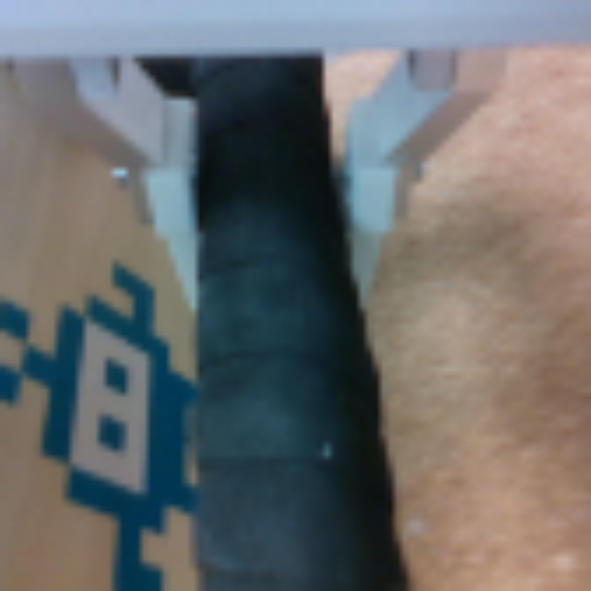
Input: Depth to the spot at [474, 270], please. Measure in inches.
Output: The camera is 8.6 in from the spot at [474, 270].
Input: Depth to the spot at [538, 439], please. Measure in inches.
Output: The camera is 7.7 in from the spot at [538, 439].
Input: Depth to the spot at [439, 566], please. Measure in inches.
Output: The camera is 7.8 in from the spot at [439, 566].
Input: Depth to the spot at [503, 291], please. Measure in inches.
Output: The camera is 8.4 in from the spot at [503, 291].
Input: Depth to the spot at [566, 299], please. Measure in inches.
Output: The camera is 8.0 in from the spot at [566, 299].
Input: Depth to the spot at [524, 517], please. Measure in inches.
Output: The camera is 7.5 in from the spot at [524, 517].
